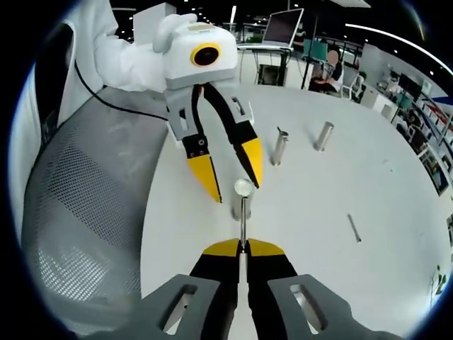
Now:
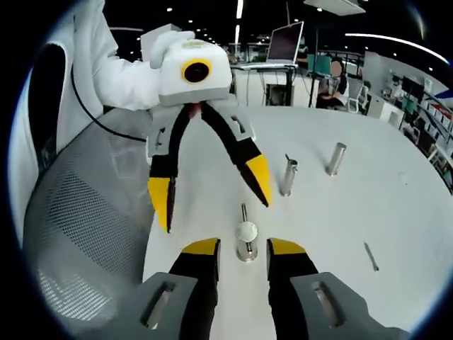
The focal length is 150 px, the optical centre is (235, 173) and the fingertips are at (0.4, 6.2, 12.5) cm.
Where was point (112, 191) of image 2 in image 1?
[109, 160]
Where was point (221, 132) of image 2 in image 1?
[221, 111]
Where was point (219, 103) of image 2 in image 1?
[221, 84]
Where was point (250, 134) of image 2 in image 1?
[249, 117]
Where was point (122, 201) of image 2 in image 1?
[120, 170]
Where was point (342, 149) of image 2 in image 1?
[329, 127]
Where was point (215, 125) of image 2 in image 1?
[216, 104]
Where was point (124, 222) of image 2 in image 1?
[121, 191]
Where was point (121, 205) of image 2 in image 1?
[118, 173]
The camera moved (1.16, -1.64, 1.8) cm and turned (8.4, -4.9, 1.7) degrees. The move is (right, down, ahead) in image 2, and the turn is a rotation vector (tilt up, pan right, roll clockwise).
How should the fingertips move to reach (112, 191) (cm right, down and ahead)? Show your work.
In image 1: (109, 160)
Lens distortion: too large to triangulate
Depth by eye ≈ 18.4 cm
Right of the camera ≈ -20.3 cm
Down from the camera ≈ 3.1 cm
From the fingertips = (right, down, depth) − fingertips = (-20.3, 3.1, 18.4) − (0.4, 6.2, 12.5) = (-20.7, -3.1, 5.9) cm
Between the fingers? no
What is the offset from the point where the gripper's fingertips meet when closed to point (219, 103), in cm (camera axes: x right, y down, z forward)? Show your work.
In image 1: (221, 84)
Lens distortion: too large to triangulate
Depth by eye ≈ 15.3 cm
Right of the camera ≈ -1.7 cm
Down from the camera ≈ -7.7 cm
From the fingertips = (right, down, depth) − fingertips = (-1.7, -7.7, 15.3) − (0.4, 6.2, 12.5) = (-2.1, -13.9, 2.8) cm
Between the fingers? no
